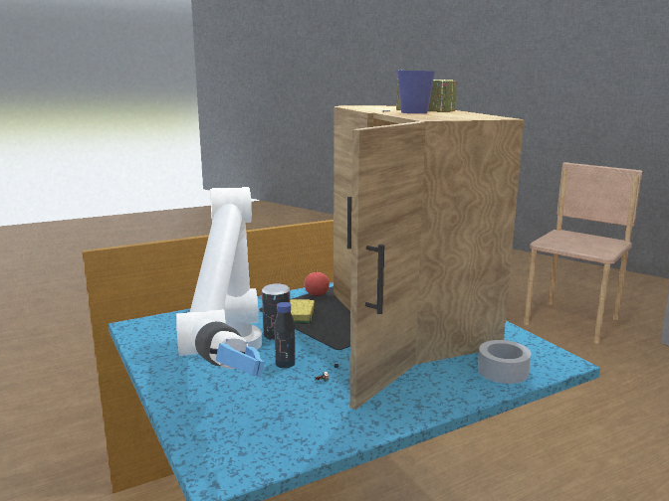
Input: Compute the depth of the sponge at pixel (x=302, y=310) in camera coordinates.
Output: 1.55 meters
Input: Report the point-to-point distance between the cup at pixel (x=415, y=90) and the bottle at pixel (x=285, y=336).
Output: 0.61 meters
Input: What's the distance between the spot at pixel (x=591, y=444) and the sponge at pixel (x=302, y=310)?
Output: 1.36 meters
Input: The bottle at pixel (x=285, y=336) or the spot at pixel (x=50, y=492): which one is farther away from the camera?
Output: the spot at pixel (x=50, y=492)
